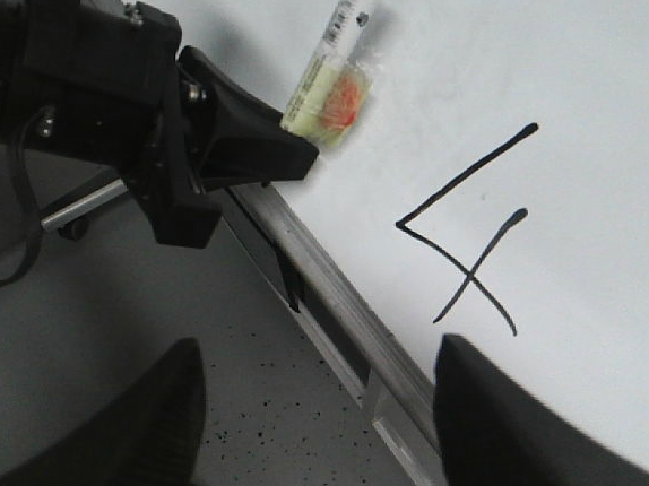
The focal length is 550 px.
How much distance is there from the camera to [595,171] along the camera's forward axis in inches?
8.94

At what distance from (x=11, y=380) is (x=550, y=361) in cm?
123.0

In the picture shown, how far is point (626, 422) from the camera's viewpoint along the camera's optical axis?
22.5 cm

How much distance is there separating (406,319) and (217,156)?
0.402ft

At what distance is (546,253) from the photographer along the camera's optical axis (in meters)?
0.240

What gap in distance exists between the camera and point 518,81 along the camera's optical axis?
24.3 centimetres

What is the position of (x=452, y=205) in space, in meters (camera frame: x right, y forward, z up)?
(0.061, 0.263, 0.018)

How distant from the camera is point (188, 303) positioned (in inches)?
49.13

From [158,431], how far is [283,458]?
3.597ft

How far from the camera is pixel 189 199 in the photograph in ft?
0.659

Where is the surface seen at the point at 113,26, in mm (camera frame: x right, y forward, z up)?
(-82, 215, 84)

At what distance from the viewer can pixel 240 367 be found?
46.64 inches

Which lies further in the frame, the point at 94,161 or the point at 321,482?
the point at 321,482

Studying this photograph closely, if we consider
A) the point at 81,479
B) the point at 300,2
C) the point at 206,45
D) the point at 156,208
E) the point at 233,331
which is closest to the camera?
the point at 81,479

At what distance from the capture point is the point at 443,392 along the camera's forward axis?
4.26 inches

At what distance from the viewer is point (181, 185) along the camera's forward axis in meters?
0.202

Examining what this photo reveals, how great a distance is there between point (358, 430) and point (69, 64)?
1.022 meters

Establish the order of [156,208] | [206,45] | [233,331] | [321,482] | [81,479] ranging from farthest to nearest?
[233,331], [321,482], [206,45], [156,208], [81,479]

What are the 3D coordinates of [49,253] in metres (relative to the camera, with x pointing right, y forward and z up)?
(-0.645, 1.309, -0.025)

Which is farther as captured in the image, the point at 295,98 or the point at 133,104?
the point at 295,98

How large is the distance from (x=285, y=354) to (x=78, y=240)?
0.573 metres

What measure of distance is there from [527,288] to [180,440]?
18.9 cm

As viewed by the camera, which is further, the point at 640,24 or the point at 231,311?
the point at 231,311
